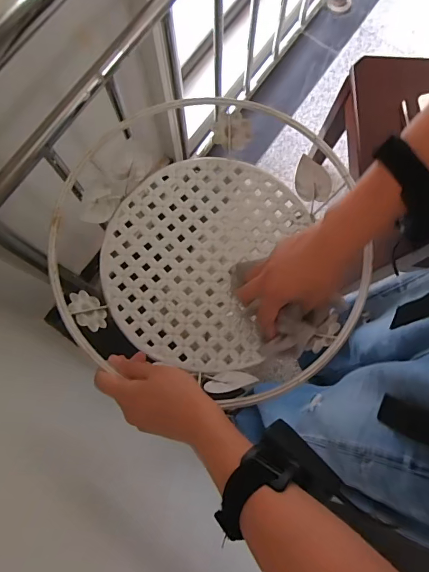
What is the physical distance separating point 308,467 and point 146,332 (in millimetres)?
222

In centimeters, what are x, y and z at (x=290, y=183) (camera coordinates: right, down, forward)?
(23.0, -31.1, 126.7)

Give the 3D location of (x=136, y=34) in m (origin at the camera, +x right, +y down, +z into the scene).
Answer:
(-0.109, -0.353, 0.585)

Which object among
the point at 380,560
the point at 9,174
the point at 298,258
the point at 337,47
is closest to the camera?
the point at 380,560

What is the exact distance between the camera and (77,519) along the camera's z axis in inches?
14.87

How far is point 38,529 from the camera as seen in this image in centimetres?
35.5

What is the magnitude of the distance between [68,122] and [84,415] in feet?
1.286

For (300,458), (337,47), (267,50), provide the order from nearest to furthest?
(300,458) < (267,50) < (337,47)

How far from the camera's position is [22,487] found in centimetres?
39.6

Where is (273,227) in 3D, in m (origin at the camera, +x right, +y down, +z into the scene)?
(0.070, -0.070, 0.498)

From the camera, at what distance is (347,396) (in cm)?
60.8

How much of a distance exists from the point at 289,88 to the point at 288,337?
1.197 meters

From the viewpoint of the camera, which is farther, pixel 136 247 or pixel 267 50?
pixel 267 50

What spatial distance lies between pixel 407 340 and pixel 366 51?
1.250 m

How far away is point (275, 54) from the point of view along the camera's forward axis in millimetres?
1175

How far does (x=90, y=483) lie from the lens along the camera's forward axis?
1.406 feet

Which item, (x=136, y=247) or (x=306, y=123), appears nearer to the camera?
(x=136, y=247)

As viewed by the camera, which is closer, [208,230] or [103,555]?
[103,555]

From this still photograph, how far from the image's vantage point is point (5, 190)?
1.749 feet

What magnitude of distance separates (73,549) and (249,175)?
0.419 m

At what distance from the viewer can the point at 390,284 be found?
66.3 centimetres

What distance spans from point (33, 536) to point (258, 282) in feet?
0.972

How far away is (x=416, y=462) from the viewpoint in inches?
16.90
